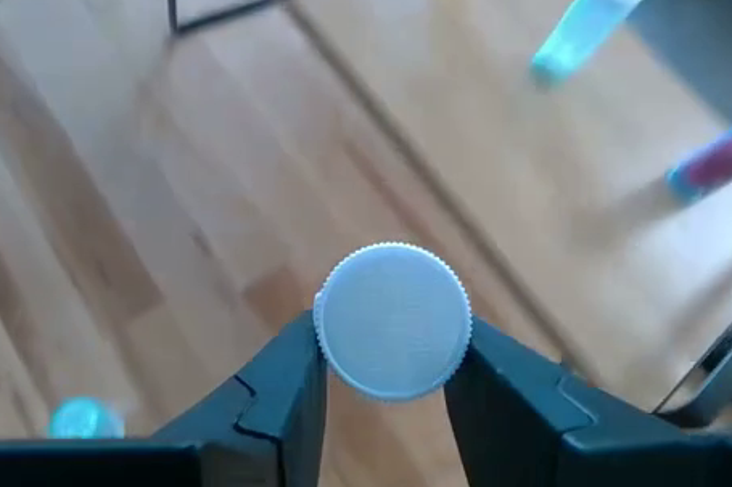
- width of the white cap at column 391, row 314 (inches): 1
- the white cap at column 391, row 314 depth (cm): 9
